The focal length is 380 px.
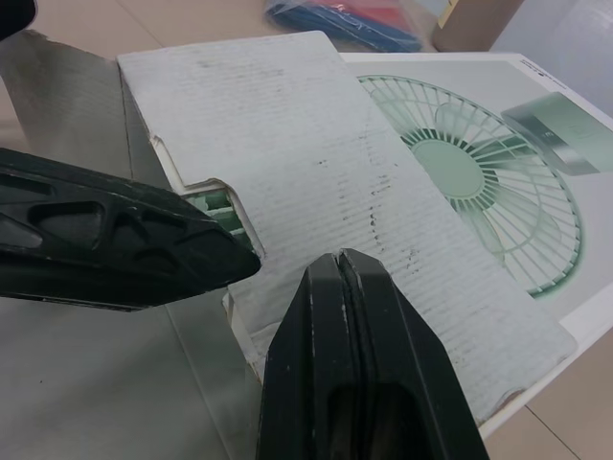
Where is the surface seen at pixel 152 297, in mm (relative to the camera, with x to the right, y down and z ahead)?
(-32, 14, 76)

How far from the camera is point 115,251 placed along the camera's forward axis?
2.74 inches

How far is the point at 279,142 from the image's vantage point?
4.92 inches

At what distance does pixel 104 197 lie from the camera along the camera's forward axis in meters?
0.07

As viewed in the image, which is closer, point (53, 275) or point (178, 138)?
point (53, 275)

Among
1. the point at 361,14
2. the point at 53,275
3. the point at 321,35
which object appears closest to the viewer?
the point at 53,275

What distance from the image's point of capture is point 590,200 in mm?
153

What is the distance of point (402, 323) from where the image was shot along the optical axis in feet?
0.22

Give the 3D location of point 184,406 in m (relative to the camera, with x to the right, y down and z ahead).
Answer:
(-0.043, 0.061, 0.128)

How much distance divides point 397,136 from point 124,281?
0.353 feet

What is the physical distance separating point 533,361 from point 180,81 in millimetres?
137

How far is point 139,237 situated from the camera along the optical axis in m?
0.07

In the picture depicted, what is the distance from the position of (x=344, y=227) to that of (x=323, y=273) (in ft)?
0.11

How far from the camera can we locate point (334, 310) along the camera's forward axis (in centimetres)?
6.9

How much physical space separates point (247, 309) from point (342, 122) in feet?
0.26

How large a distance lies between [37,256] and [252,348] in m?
0.05

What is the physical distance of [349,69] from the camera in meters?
0.15

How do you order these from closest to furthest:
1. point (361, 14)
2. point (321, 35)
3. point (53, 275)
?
point (53, 275)
point (321, 35)
point (361, 14)

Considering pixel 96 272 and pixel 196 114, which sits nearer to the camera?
pixel 96 272

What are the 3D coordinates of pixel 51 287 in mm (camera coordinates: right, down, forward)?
(-45, 10, 66)

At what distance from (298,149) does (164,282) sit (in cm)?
6.8

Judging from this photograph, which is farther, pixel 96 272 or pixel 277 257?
pixel 277 257

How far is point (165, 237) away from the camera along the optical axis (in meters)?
0.08
